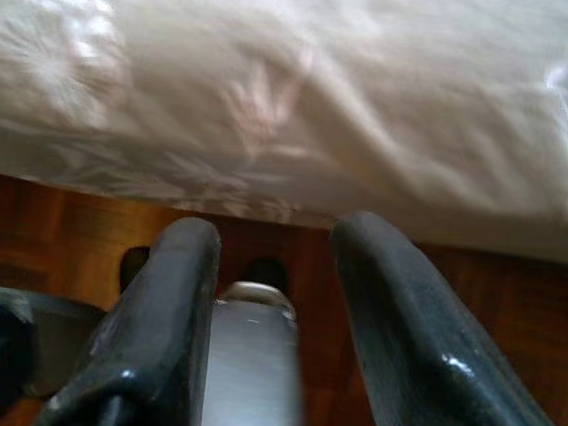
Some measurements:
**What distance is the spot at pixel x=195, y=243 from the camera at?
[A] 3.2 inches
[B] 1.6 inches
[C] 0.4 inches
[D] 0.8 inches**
A

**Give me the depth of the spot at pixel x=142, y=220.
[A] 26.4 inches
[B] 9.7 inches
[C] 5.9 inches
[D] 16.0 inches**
A

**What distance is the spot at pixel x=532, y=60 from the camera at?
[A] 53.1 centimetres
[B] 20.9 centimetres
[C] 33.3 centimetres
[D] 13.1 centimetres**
B

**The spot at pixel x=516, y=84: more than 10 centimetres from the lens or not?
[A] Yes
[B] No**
A

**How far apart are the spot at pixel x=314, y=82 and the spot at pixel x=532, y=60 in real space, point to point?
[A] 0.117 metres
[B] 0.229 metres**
A

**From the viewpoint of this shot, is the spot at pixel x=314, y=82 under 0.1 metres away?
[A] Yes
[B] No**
B

